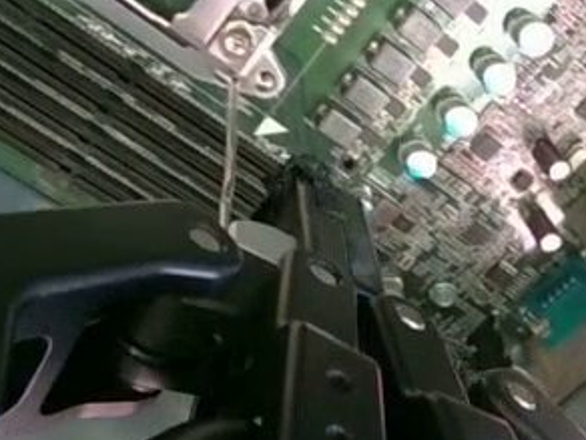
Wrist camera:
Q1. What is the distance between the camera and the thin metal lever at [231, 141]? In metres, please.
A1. 0.212

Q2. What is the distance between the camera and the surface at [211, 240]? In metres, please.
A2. 0.116

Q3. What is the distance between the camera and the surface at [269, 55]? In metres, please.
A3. 0.203

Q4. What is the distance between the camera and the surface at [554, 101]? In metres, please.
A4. 0.213

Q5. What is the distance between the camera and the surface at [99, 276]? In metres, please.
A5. 0.097

